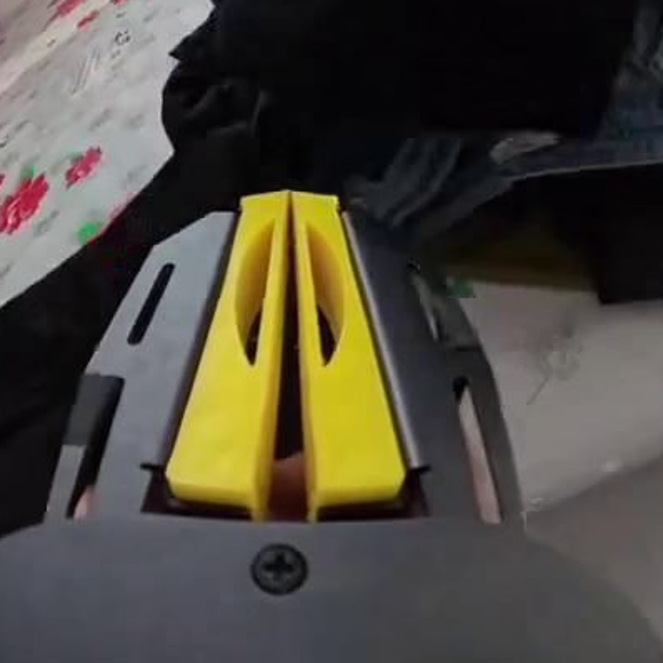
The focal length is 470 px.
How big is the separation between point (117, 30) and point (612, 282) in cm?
136.6

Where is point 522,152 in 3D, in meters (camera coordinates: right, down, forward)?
(0.149, -0.128, 0.325)

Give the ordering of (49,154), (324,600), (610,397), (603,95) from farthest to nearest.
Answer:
(49,154) > (610,397) > (603,95) > (324,600)

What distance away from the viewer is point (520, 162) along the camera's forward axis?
0.33 m

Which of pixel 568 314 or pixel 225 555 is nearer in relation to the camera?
pixel 225 555

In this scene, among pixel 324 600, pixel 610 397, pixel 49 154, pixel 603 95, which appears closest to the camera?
pixel 324 600

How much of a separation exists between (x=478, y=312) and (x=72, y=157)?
0.87m

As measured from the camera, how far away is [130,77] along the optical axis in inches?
35.34

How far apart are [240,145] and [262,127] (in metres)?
0.07

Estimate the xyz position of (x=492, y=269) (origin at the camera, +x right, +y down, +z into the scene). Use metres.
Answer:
(0.163, -0.057, 0.459)

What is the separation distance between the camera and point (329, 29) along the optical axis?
28.0 cm

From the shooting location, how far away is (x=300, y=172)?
0.42 m

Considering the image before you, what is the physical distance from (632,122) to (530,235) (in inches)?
7.06

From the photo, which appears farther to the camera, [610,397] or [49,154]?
[49,154]

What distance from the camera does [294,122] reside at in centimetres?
39.7

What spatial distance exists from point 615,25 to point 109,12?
1.55 metres

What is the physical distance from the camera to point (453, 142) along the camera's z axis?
1.206ft

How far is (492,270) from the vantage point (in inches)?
18.05

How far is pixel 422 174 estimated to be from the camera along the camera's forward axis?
412 mm

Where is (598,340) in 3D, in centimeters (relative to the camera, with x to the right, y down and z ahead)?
(24.7, 1.9, 40.6)

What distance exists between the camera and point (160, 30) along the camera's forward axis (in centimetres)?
94.7

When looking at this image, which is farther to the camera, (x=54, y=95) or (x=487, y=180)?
(x=54, y=95)

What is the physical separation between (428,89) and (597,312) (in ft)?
0.88
